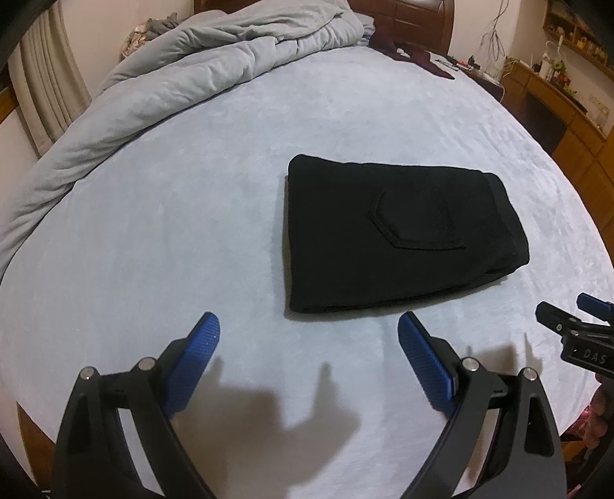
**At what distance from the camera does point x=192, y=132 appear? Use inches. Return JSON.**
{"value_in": 16.9}

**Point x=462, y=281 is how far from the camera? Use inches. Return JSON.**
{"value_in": 8.0}

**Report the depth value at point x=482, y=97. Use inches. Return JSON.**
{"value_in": 27.0}

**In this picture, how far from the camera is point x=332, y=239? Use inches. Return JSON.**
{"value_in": 9.2}

